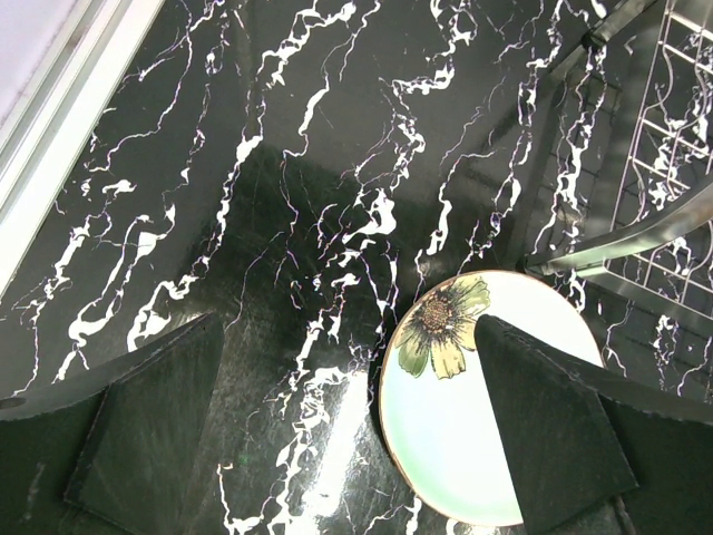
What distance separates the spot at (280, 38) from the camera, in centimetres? Somewhere near 37.7 cm.
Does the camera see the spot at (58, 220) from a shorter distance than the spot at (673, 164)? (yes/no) yes
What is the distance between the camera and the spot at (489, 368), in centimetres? Roughly 13.8 cm from the viewpoint.
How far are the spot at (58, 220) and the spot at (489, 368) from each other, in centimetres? My estimate is 32.9 cm.
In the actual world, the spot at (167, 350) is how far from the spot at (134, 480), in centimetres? That's roughly 3.0 cm.
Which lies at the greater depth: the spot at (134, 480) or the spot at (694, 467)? It's the spot at (134, 480).
